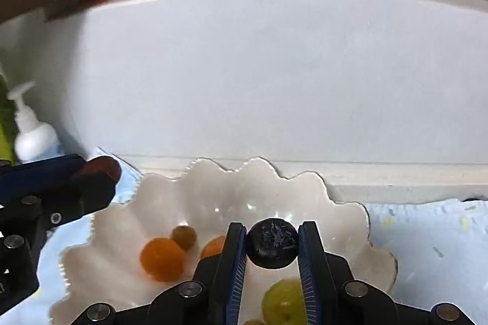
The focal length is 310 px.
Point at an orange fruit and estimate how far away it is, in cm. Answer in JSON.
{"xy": [163, 259], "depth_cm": 26.2}
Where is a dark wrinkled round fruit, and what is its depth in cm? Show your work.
Location: (273, 244)
Opposite edges: (272, 217), (272, 269)
Size in the image = 269 - 217 = 52 px
Physical size ≈ 2.1 cm
Distance from the camera = focal length × physical size / size in the image = 310 × 2.1 / 52 = 12.5 cm
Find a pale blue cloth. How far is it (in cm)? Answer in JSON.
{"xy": [442, 254], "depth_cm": 28.0}
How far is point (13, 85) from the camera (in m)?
0.304
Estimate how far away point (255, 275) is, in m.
0.281
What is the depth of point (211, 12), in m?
0.252
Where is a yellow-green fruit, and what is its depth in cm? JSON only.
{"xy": [285, 306], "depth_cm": 21.4}
